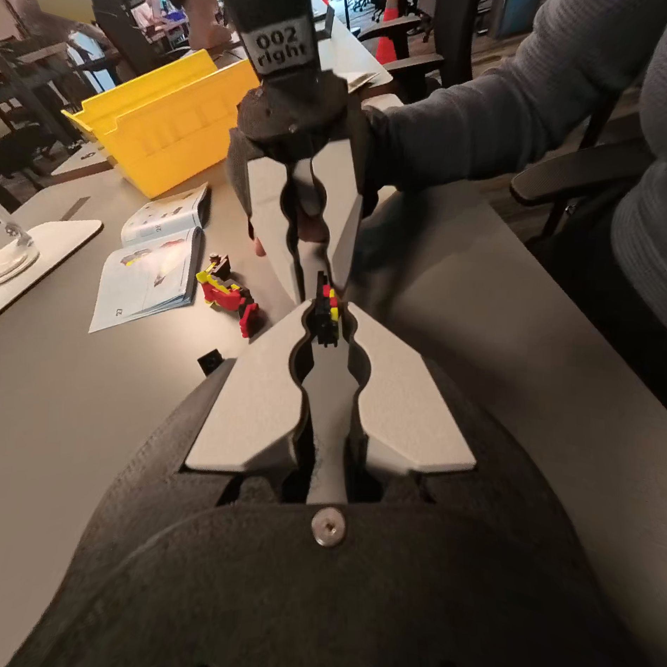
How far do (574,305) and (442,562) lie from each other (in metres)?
0.21

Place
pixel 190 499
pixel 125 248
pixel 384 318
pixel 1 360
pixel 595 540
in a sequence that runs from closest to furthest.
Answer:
pixel 190 499
pixel 595 540
pixel 384 318
pixel 1 360
pixel 125 248

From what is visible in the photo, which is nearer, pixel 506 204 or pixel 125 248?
pixel 125 248

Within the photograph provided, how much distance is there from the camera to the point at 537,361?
0.561 feet

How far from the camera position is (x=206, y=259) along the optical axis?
31.2 centimetres

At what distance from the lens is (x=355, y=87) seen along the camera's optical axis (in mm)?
549

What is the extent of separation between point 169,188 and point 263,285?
1.100 ft

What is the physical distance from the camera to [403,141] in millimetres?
271

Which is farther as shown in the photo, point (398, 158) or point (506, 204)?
point (506, 204)

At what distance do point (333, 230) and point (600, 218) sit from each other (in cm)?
33.2

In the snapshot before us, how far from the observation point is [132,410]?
206 mm

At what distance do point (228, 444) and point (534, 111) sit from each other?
38.6 cm

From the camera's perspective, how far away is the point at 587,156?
15.83 inches

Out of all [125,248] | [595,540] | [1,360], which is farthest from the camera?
[125,248]

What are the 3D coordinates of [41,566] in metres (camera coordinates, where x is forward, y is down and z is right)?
(0.154, 0.127, -0.159)

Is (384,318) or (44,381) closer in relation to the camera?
(384,318)

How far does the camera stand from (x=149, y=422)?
197 millimetres

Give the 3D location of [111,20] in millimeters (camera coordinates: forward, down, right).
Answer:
(1571, -1738, -1233)

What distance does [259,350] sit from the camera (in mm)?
99

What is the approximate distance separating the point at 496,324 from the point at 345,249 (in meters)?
0.12

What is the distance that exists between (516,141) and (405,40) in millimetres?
1273

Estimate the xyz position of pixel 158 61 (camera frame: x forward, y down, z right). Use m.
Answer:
(1.797, -1.727, -1.114)

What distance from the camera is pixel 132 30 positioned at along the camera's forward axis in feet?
5.51
